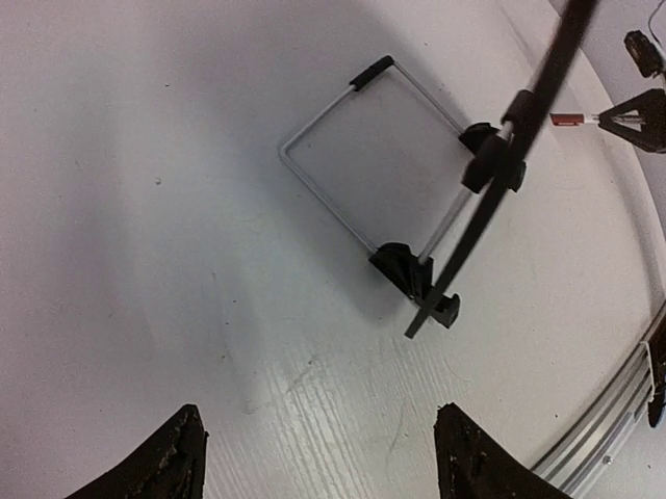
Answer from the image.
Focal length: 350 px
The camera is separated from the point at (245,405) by 19.6 centimetres.
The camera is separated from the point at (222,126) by 23.4 centimetres.
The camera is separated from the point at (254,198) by 22.9 centimetres.
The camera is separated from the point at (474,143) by 29.8 centimetres.
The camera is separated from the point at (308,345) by 21.7 centimetres.
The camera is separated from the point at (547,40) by 44.9 centimetres.
